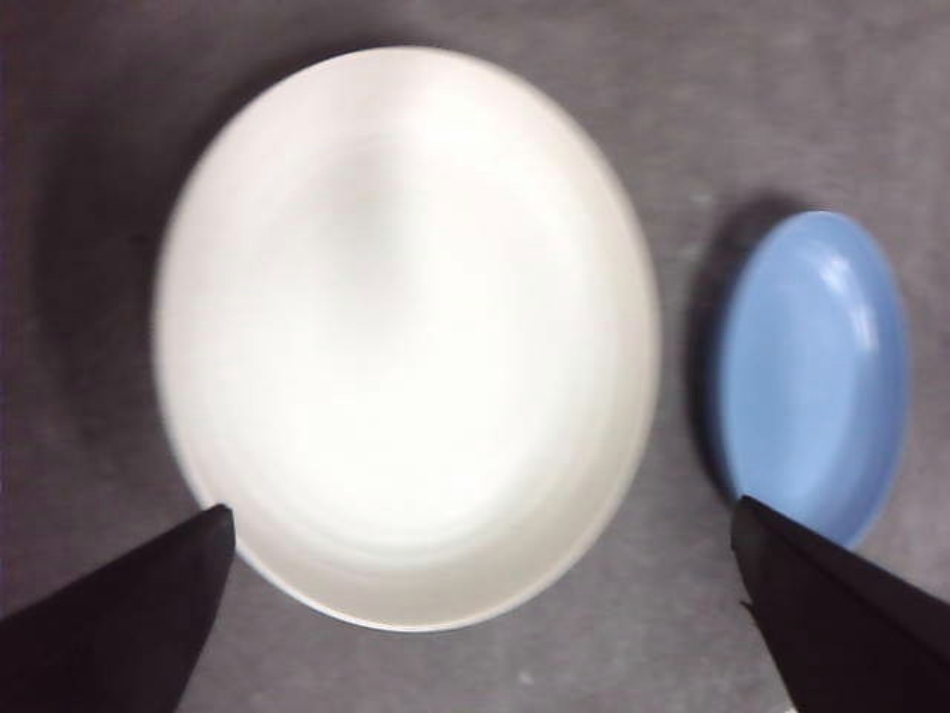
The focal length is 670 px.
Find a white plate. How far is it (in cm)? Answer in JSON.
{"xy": [410, 334], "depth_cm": 25.6}
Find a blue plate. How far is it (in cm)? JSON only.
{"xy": [812, 372], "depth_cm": 41.4}
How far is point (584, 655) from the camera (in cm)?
31.3
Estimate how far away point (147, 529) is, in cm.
20.5
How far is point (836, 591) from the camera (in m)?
0.089
